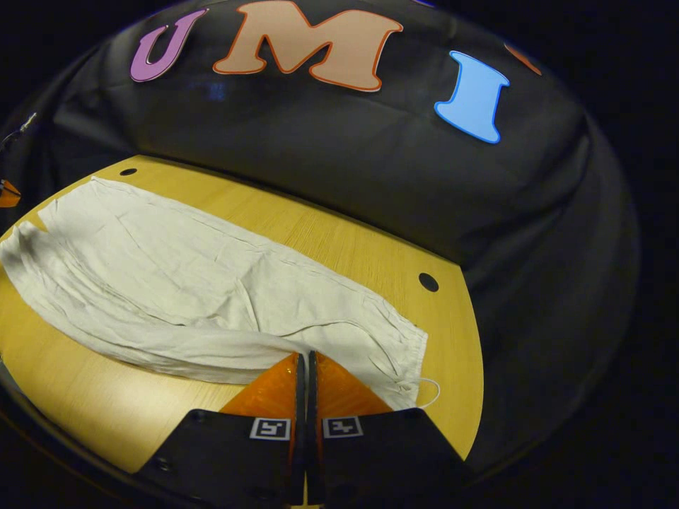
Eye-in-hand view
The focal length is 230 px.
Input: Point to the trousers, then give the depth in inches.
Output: 189,297, 9.1 in
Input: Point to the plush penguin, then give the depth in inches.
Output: Can't see any plush penguin
